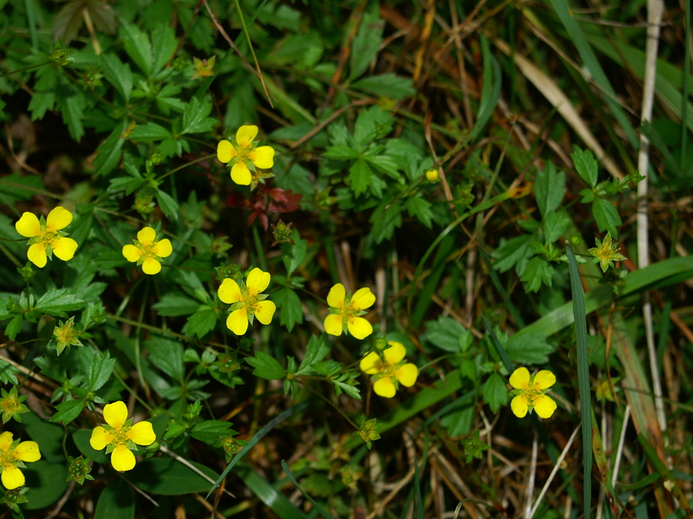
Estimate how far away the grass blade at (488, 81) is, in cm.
53.8
